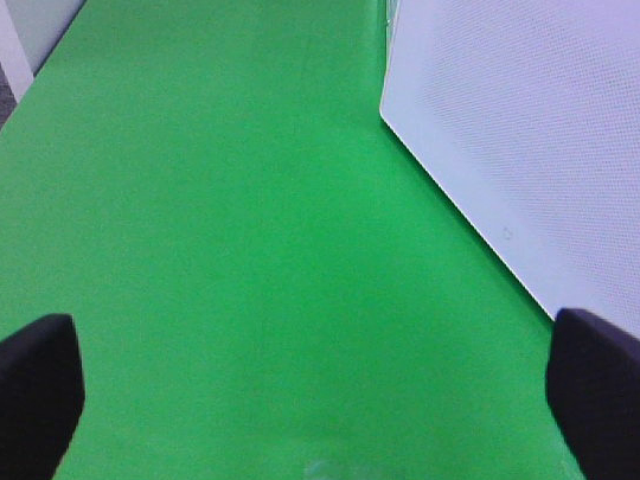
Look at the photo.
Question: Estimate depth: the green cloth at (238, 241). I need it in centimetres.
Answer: 46.5

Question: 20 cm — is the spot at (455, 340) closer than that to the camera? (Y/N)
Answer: N

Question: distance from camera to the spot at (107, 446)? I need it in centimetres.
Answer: 36.4

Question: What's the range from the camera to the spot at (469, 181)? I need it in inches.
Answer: 18.3

